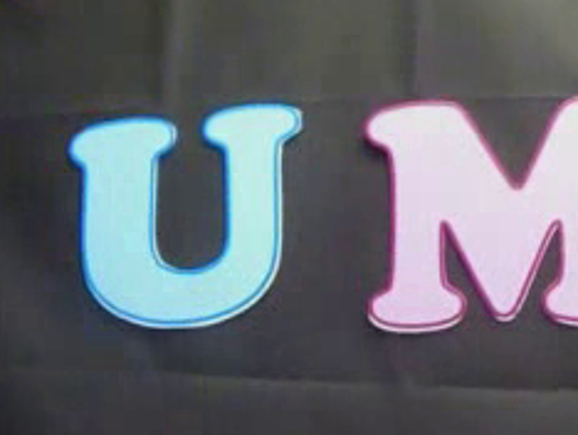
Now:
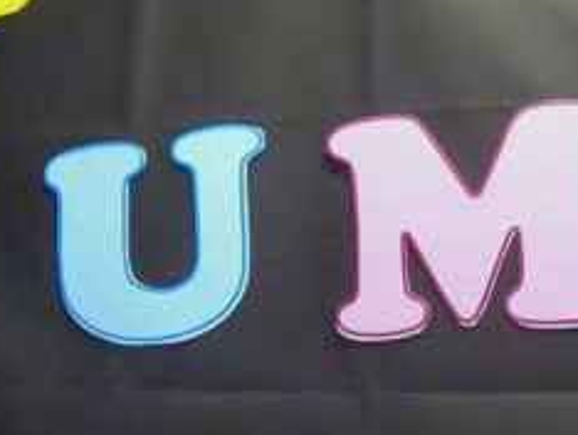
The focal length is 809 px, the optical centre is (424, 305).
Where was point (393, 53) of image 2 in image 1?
[437, 38]
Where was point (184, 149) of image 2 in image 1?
[216, 128]
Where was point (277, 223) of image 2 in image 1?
[311, 208]
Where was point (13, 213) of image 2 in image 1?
[37, 188]
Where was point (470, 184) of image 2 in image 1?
[512, 175]
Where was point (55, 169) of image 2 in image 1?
[82, 144]
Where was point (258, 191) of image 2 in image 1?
[292, 174]
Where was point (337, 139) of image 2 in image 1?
[376, 124]
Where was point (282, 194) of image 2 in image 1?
[318, 177]
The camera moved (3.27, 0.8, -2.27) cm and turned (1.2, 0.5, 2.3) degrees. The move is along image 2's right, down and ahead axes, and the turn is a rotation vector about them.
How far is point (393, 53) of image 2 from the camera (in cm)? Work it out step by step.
In image 1: (437, 38)
Lens distortion: too large to triangulate
Estimated depth ≈ 100.7 cm
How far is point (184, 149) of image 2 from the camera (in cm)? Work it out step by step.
In image 1: (216, 128)
Lens distortion: too large to triangulate
Estimated depth ≈ 102.2 cm
